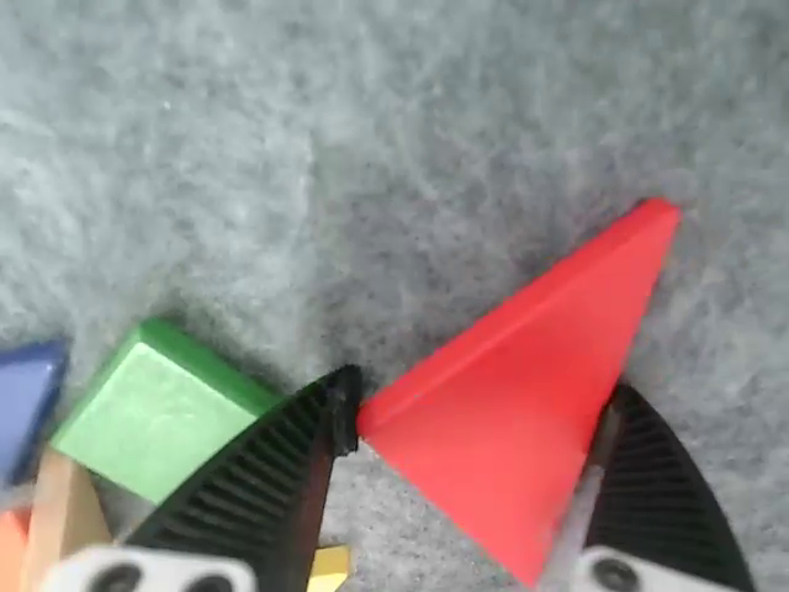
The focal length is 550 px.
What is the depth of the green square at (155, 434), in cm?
12.1
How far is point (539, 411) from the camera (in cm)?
10.9
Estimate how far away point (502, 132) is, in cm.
9.4
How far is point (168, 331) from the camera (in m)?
0.11
